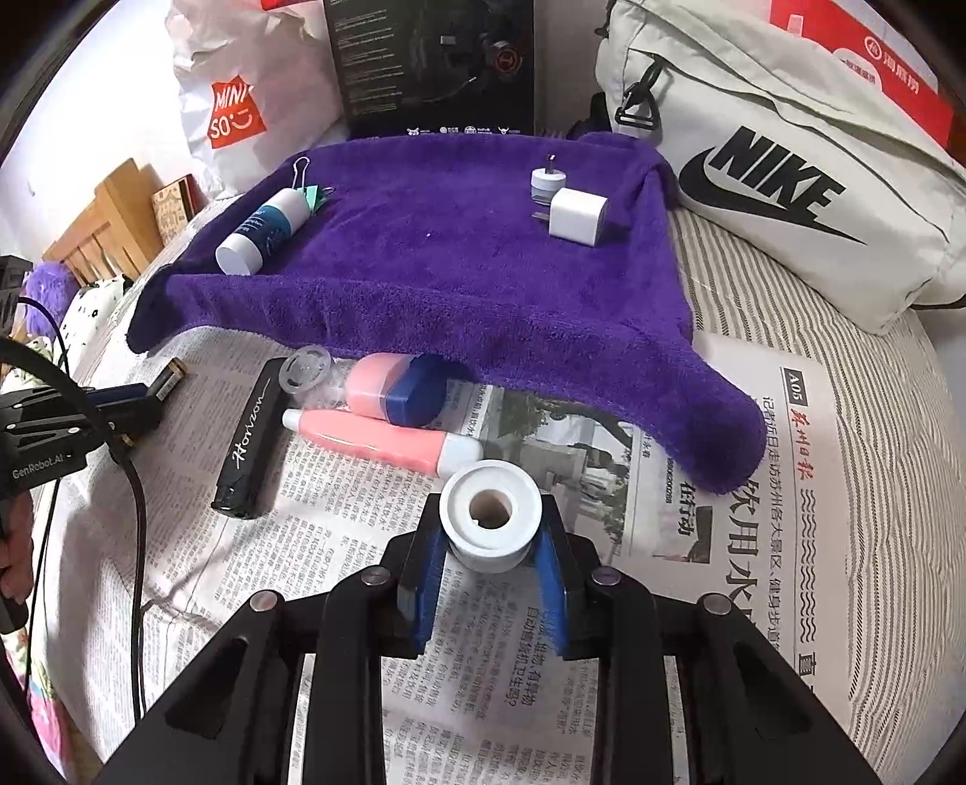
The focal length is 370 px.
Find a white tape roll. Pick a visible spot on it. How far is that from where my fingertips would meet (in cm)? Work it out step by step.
Where the fingertips would meet: at (494, 512), depth: about 12.9 cm
White tape roll: at (491, 505), depth: about 10.5 cm
Ahead = object depth - fingertip depth = 10.5 - 12.9 = -2.4 cm
Right of the fingertips: about -0.1 cm
Down from the fingertips: about -0.9 cm
Total distance = sqrt(ahead^2 + right^2 + down^2) = sqrt((-2.4)^2 + (-0.1)^2 + (-0.9)^2) = 2.6 cm
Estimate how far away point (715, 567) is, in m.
0.110
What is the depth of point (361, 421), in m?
0.134
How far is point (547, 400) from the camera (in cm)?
15.1
